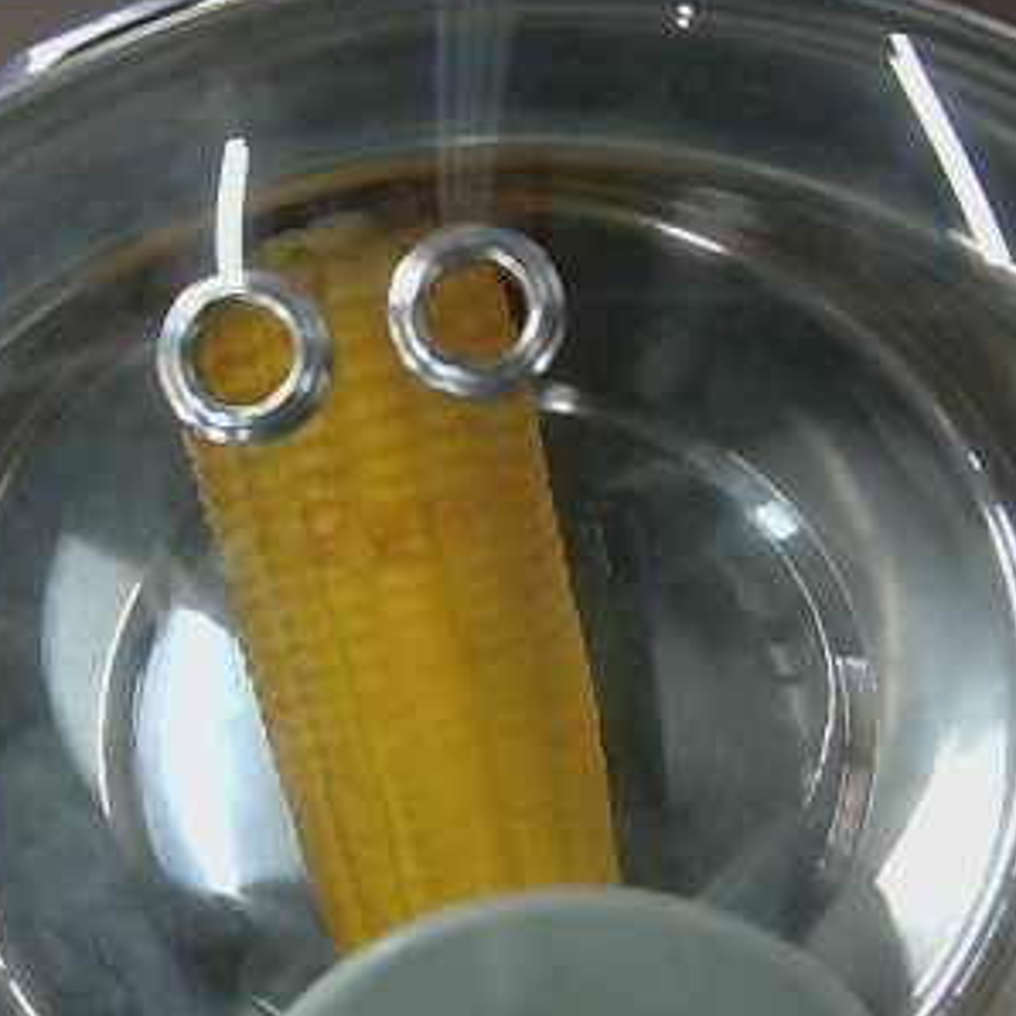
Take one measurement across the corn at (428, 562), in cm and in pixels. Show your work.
Real size ≈ 4.7 cm
Opposite edges: (237, 614), (556, 528)
Size in the image = √((556 − 237)² + (614 − 528)²) = 330 px
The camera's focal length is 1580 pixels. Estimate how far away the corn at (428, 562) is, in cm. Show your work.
Depth = focal length × real size ÷ size in the image = 1580 × 4.7 ÷ 330 = 22.5 cm
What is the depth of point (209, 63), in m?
0.17
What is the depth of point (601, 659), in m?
0.28
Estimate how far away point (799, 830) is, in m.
0.28
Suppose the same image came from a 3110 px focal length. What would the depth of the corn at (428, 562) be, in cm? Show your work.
Depth = focal length × real size ÷ size in the image = 3110 × 4.7 ÷ 330 = 44.3 cm
